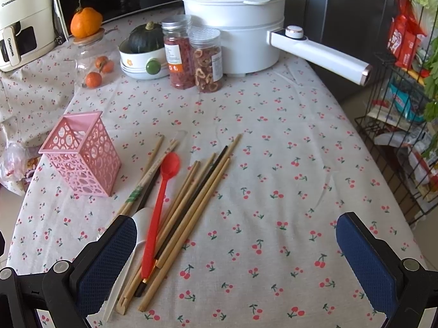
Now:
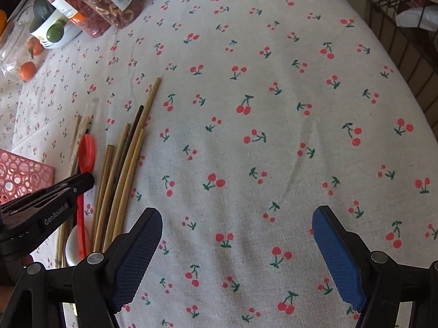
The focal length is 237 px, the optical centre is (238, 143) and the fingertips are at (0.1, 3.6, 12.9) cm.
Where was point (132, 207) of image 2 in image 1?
[213, 202]
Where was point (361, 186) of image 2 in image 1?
[355, 205]
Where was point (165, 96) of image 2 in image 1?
[244, 145]
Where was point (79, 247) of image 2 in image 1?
[153, 223]
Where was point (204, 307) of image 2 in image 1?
[263, 269]
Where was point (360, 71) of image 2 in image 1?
[355, 157]
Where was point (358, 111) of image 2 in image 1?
[353, 173]
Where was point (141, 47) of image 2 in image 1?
[223, 111]
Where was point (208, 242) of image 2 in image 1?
[271, 226]
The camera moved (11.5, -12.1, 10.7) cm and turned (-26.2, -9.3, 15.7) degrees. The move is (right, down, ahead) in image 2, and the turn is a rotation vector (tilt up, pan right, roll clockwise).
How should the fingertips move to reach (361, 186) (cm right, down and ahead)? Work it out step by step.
In image 1: (355, 205)
Lens distortion: significant, but it mostly cancels in the depth
With the camera's turn undone = (355, 205) rotated by (26.2, 9.3, -15.7) degrees = (409, 52)
Shift in y = 52 - 186 = -134 px
Pixels from centre = 52 - 143 = -91 px
Depth = (focal length · move down - pixels from centre · move ahead) / shift = (237 · (-12.1) - (-91) · 10.7) / (-134) = (-2867.7 - (-973.7)) / (-134) = -1894 / (-134) = 14.1 cm
Right of the camera ≈ 8.2 cm
Down from the camera ≈ 2.9 cm
Offset = (right, down, depth) - fingertips = (8.2, 2.9, 14.1) - (0.1, 3.6, 12.9) = (8.1, -0.7, 1.2) cm
Would closing now pinch that exact spot? no
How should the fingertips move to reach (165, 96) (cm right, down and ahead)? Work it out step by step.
In image 1: (244, 145)
Lens distortion: small
With the camera's turn undone = (244, 145) rotated by (26.2, 9.3, -15.7) degrees = (270, 21)
Shift in x = 270 - 165 = 105 px
Pixels from centre = 270 - 238 = 32 px
Depth = (focal length · move right - pixels from centre · move ahead) / shift = (237 · 11.5 - 32 · 10.7) / 105 = (2725.5 - 342.4) / 105 = 2383.1 / 105 = 22.7 cm
Right of the camera ≈ -7.3 cm
Down from the camera ≈ -4.8 cm
Offset = (right, down, depth) - fingertips = (-7.3, -4.8, 22.7) - (0.1, 3.6, 12.9) = (-7.4, -8.4, 9.8) cm
Would closing now pinch that exact spot? no
